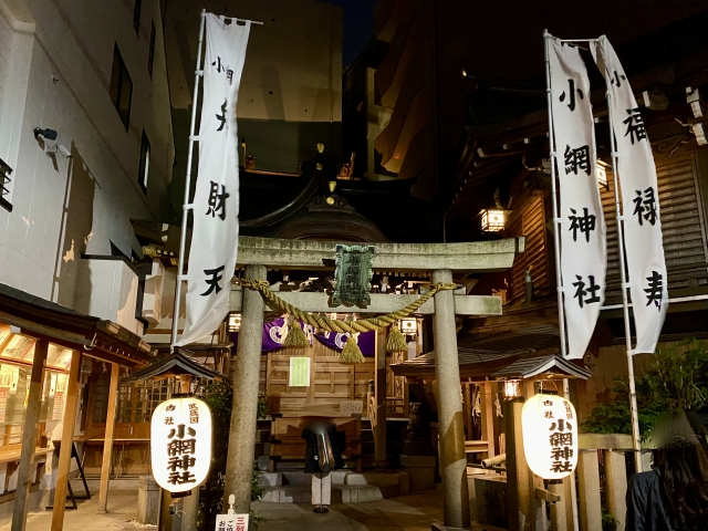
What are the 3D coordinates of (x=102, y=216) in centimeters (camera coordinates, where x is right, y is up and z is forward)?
(-645, 126, 1358)

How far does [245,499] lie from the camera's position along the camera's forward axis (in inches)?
334

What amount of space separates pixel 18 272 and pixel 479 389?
1178cm

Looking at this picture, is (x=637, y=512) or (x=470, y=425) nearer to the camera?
(x=637, y=512)

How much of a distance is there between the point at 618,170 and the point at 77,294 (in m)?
11.4

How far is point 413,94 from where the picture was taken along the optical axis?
78.7 ft

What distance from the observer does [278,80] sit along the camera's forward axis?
78.8ft

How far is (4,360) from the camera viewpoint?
381 inches

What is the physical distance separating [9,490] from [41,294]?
12.5ft

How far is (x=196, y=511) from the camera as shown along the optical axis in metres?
7.73

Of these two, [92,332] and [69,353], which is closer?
[92,332]

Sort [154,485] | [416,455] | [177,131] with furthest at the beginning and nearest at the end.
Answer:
[177,131] > [416,455] > [154,485]

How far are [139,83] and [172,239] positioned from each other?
9040 millimetres

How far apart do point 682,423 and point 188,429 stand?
588 centimetres

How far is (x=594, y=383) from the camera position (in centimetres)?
1173

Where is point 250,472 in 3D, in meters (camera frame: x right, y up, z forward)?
(-1.70, -3.40, 8.70)

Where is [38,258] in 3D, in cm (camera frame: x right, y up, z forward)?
(-589, 13, 988)

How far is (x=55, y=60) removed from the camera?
10.4 meters

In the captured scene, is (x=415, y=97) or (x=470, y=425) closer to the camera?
(x=470, y=425)

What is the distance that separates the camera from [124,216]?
15.5m

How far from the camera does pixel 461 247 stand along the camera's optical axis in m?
10.1

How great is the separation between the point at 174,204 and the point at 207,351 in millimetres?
9216

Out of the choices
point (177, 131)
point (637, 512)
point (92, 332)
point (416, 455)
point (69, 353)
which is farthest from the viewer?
point (177, 131)
